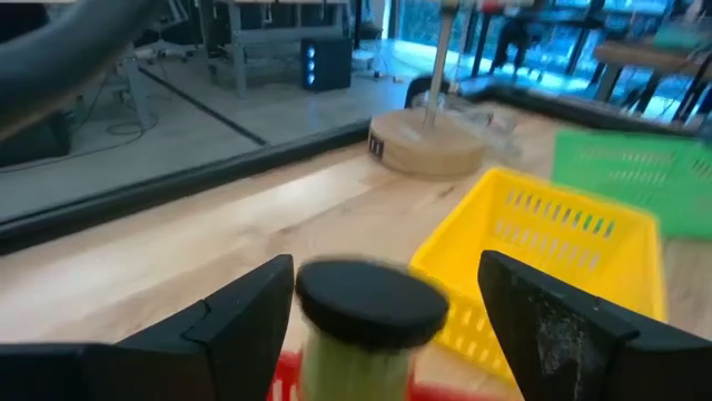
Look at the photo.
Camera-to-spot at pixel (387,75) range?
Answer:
410 centimetres
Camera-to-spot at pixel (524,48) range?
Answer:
375 centimetres
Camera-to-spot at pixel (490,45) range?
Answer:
391 centimetres
